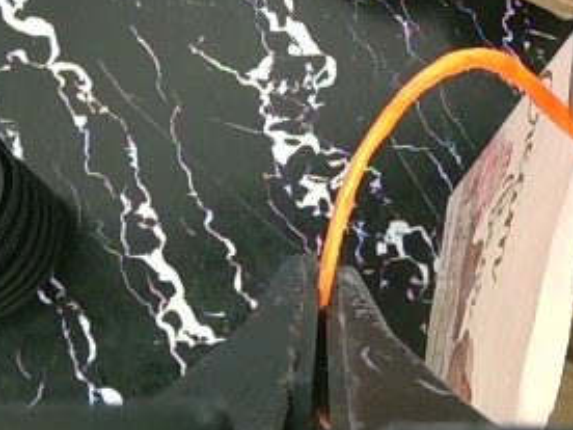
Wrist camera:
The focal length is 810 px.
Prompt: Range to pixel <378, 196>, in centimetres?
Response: 47.1 centimetres

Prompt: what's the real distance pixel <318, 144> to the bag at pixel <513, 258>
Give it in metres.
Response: 0.253 metres

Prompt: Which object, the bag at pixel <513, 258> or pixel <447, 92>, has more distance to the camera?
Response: pixel <447, 92>

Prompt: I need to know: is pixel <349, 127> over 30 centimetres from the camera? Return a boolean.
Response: true

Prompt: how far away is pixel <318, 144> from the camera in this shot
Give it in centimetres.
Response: 48.0 centimetres

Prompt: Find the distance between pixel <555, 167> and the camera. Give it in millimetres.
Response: 217 millimetres

